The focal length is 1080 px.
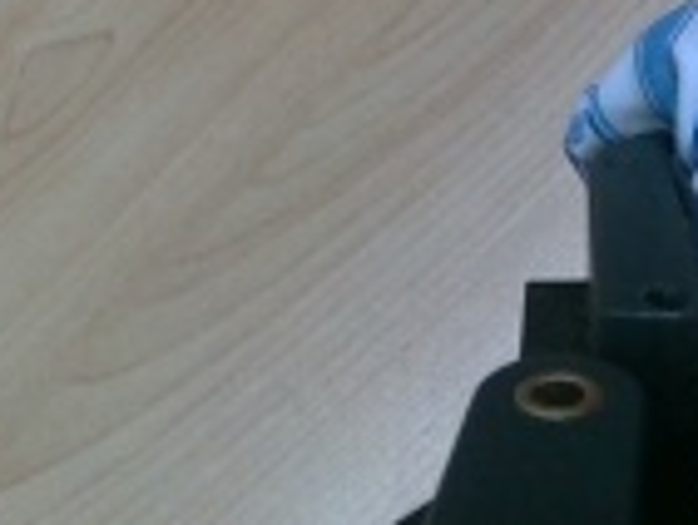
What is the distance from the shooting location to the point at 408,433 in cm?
21.3

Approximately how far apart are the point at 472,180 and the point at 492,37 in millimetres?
31

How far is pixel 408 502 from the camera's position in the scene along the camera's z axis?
0.690ft

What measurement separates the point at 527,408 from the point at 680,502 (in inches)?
0.65

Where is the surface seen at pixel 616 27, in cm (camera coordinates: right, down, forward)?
(5.5, -4.9, 21.4)

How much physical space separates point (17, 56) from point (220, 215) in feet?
0.20

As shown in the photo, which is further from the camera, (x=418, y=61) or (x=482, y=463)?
(x=418, y=61)

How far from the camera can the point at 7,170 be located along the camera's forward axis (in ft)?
0.82

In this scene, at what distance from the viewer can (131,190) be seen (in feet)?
0.79

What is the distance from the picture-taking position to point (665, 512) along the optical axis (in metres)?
0.08

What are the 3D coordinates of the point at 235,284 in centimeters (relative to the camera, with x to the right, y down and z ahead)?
(-2.2, 0.4, 22.9)

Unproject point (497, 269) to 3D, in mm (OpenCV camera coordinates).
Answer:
(30, 1, 213)

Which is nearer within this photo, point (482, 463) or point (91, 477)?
point (482, 463)

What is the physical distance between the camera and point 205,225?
0.764 ft

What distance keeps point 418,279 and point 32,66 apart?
10.0 centimetres

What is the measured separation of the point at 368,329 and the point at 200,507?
4.6 cm

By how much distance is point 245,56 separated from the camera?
0.779 ft

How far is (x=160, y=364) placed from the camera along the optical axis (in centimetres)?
23.0

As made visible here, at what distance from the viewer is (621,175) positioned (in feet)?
0.30

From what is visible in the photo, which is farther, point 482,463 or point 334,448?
point 334,448

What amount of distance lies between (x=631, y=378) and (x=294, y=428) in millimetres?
151
